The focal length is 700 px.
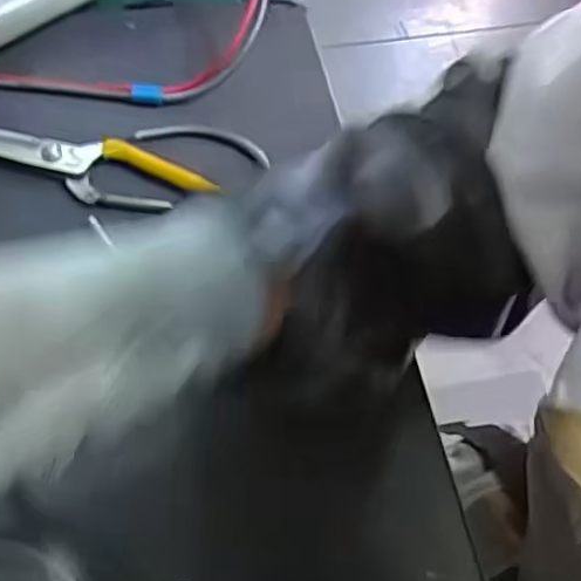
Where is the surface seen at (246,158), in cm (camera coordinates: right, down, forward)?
(-2.6, -7.8, 41.4)

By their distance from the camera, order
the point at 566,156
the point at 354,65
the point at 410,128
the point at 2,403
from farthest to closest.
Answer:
1. the point at 354,65
2. the point at 410,128
3. the point at 566,156
4. the point at 2,403

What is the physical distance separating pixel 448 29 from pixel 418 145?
59.18 inches

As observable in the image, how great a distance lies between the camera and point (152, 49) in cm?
48.0

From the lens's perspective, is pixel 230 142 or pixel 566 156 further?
pixel 230 142

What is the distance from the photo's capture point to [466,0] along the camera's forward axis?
1.787 metres

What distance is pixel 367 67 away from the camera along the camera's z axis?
5.160 ft

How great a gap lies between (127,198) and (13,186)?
0.214 feet

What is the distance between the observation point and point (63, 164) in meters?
0.395

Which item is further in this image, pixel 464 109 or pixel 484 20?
pixel 484 20

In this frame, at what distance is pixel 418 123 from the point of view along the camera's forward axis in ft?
0.895

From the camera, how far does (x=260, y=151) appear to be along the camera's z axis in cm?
41.6

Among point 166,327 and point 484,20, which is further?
point 484,20

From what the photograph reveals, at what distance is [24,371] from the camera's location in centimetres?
16.7

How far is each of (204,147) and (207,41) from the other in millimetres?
107

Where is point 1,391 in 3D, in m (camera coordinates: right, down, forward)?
(-0.069, 0.024, 0.164)

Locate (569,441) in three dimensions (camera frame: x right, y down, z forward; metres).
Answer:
(0.079, 0.043, 0.200)

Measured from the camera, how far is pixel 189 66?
486 mm

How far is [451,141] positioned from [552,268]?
6.5cm

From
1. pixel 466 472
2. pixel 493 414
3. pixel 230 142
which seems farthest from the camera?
pixel 493 414

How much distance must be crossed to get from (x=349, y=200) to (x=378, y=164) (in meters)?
0.041

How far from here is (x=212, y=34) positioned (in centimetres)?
48.5

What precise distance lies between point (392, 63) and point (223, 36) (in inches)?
46.40
